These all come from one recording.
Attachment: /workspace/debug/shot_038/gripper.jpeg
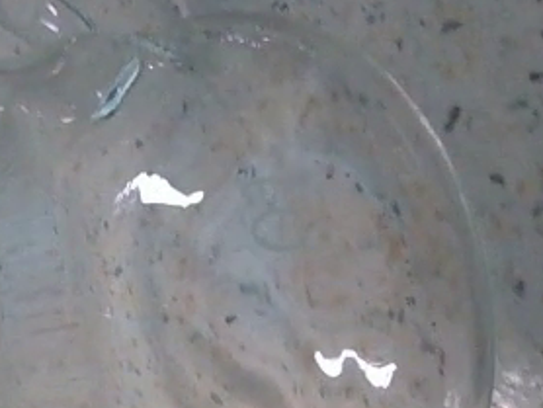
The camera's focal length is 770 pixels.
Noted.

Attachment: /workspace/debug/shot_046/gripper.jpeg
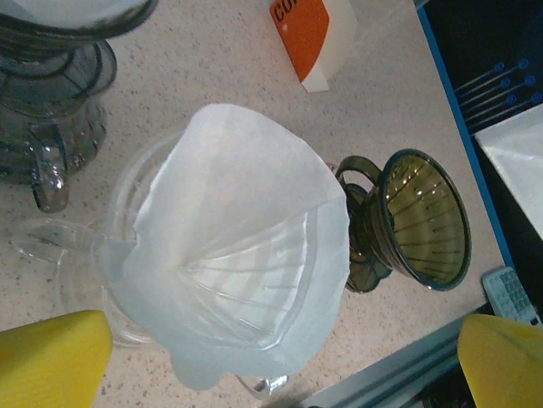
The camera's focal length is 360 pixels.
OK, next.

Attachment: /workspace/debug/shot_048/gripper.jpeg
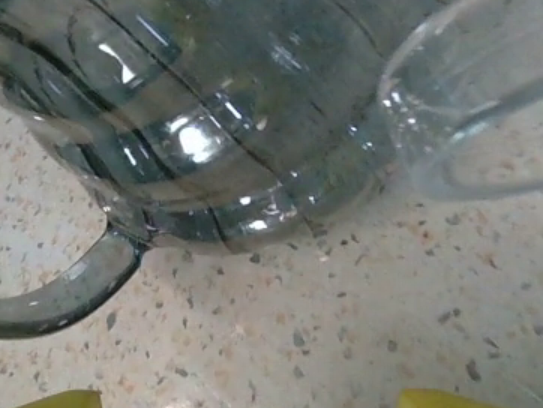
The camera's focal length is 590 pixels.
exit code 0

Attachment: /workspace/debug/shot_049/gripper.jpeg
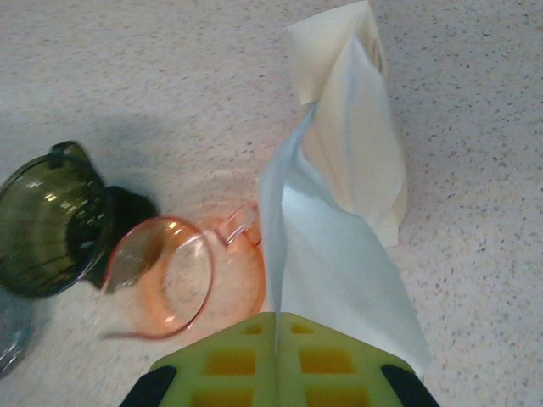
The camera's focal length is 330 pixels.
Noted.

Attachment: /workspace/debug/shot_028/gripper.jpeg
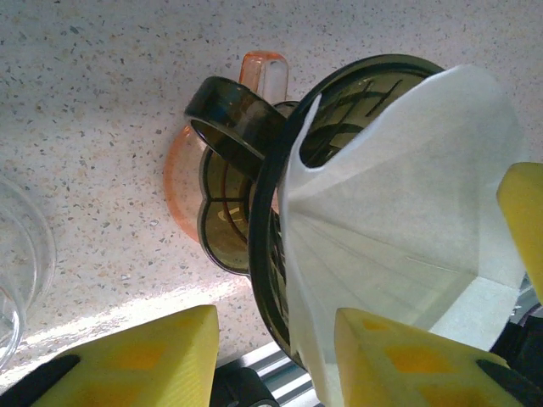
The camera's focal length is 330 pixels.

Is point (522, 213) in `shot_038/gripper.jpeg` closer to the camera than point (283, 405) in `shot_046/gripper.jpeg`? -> yes
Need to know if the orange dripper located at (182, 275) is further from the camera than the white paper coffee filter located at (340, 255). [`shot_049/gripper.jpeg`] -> yes
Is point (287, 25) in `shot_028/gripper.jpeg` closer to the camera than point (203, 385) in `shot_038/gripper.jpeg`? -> no
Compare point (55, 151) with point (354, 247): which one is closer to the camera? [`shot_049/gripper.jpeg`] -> point (354, 247)
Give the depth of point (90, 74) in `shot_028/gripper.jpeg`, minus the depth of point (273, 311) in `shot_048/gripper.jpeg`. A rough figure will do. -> 6 cm
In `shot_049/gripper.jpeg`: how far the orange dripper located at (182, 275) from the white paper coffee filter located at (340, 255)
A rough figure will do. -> ~18 cm
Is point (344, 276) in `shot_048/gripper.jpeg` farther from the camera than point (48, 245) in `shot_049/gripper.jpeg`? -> no
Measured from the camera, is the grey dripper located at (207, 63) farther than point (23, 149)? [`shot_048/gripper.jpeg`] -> no
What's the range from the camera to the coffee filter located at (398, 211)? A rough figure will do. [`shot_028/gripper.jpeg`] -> ~13 cm
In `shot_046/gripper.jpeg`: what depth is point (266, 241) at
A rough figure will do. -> ~19 cm
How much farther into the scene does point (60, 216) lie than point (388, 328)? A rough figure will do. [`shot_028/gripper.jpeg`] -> ~13 cm
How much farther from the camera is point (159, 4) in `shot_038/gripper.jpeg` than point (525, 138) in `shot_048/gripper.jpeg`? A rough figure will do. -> 6 cm
